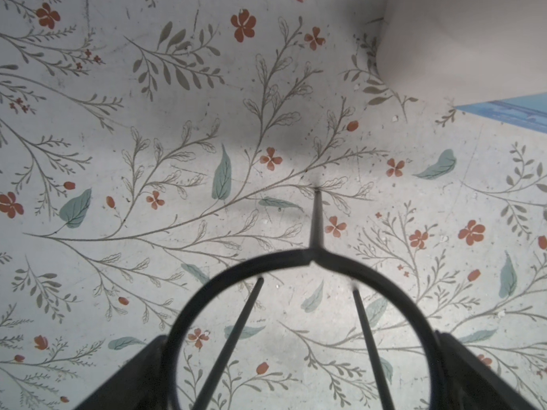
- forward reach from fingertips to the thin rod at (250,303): 81 millimetres
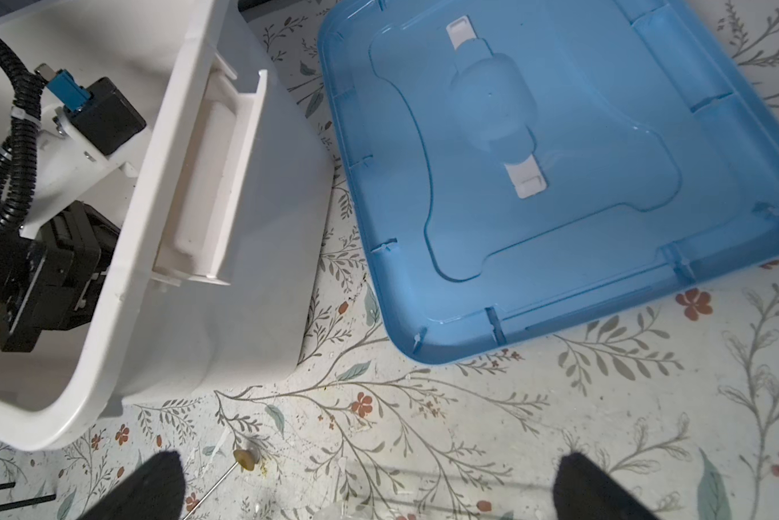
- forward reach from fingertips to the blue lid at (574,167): 188 millimetres
